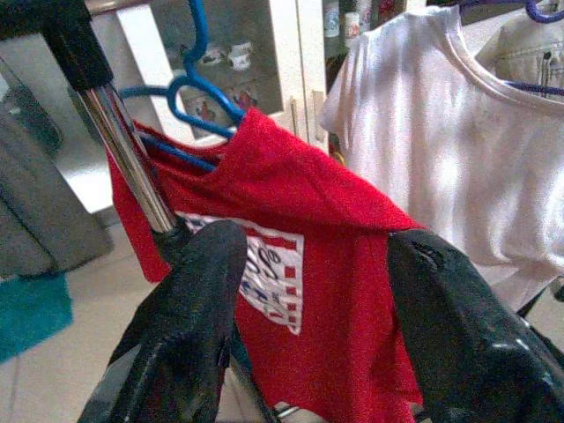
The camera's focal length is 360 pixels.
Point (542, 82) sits 38.8 centimetres from the camera.
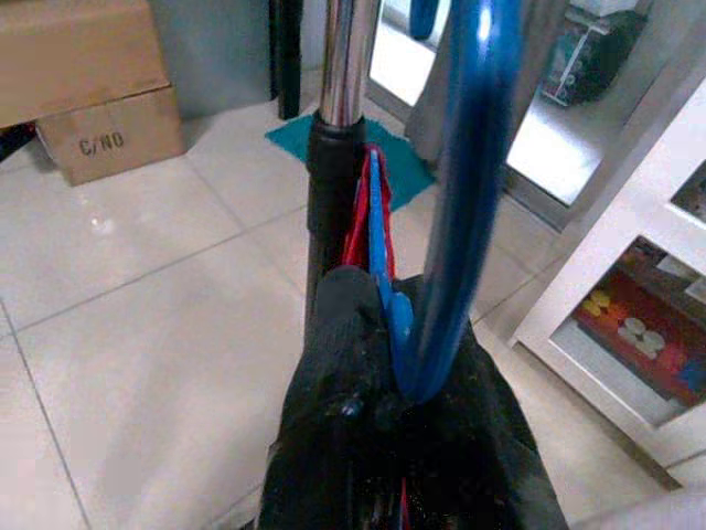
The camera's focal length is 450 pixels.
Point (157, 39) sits 102.1 centimetres from the camera.
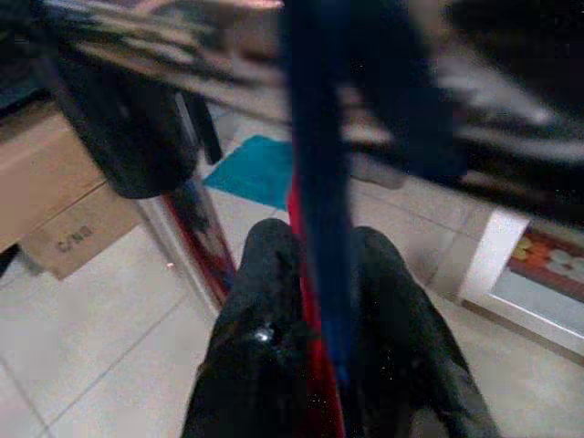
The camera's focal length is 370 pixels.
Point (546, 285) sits 83.0 centimetres from the camera.
